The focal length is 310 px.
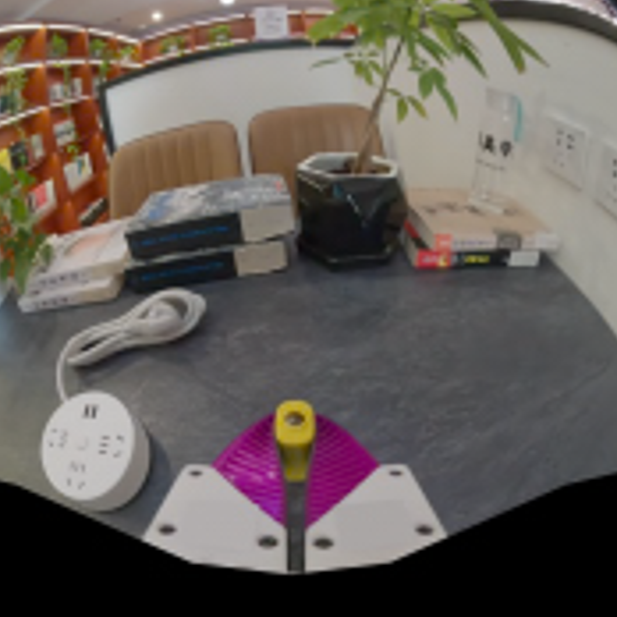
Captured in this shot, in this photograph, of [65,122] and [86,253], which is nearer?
[86,253]

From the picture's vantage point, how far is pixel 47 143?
146.5cm

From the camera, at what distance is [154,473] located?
188 millimetres

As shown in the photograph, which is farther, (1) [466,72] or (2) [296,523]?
(1) [466,72]

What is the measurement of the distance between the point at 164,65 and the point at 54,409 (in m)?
1.389

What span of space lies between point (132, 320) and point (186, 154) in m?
0.651

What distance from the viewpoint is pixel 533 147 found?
1.110ft

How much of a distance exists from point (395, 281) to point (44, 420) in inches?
16.52

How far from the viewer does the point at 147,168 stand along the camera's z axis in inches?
28.47

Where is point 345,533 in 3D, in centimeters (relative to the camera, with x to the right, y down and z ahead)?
(1.1, 6.2, 6.8)

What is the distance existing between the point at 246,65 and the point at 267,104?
0.702ft

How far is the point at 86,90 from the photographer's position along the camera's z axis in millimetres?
1832

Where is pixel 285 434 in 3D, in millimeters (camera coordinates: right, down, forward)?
(-9, 52, 122)

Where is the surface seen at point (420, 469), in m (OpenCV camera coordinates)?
(0.080, 0.114, 0.187)

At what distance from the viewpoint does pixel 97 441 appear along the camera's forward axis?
17.4cm

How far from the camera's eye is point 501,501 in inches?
5.99

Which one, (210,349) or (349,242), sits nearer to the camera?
(210,349)

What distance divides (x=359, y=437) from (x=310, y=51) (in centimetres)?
142.5

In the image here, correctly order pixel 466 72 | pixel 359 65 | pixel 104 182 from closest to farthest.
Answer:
pixel 359 65
pixel 466 72
pixel 104 182

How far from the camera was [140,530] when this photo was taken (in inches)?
5.88

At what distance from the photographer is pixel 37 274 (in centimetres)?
33.1

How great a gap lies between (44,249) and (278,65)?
119.5cm

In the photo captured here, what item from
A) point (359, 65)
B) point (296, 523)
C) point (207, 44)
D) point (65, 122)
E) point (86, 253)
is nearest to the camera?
point (296, 523)
